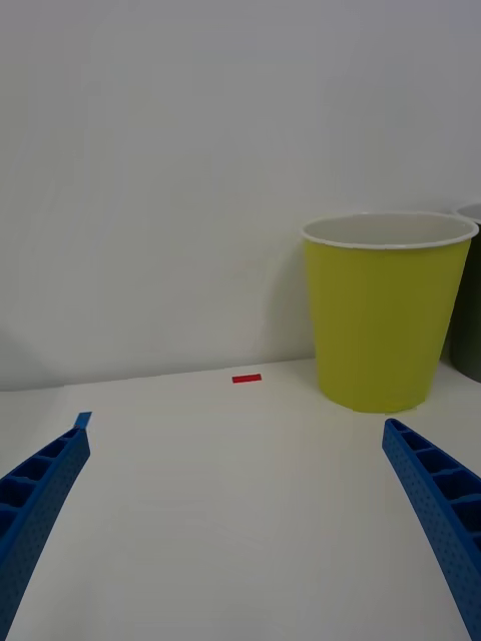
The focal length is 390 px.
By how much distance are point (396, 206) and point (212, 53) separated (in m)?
0.326

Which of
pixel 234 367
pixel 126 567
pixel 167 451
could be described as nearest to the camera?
pixel 126 567

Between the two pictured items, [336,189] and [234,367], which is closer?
[336,189]

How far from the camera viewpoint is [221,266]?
594mm

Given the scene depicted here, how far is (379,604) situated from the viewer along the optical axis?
11.88 inches

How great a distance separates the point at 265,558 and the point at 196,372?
0.346 meters

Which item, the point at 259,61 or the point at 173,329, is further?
the point at 173,329

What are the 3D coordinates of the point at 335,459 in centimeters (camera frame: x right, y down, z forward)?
(11.0, 15.7, 45.0)

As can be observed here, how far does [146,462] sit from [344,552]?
239 mm

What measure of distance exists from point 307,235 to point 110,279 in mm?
298

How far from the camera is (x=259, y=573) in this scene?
1.089 ft

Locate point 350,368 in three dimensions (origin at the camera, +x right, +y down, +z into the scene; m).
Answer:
(0.143, 0.058, 0.505)

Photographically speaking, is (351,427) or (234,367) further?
(234,367)

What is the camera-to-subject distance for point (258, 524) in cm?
37.6

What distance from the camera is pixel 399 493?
39.8 cm

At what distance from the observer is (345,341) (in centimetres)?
49.0

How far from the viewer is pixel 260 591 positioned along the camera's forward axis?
31.8 cm

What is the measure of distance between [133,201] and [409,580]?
52.3cm

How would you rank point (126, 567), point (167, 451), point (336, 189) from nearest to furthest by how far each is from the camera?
point (126, 567)
point (167, 451)
point (336, 189)

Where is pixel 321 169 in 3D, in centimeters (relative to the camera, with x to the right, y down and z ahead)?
(11.5, -21.4, 54.9)

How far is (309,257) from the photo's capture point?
19.32 inches

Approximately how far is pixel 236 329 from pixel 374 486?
0.316 meters

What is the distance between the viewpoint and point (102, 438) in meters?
0.513
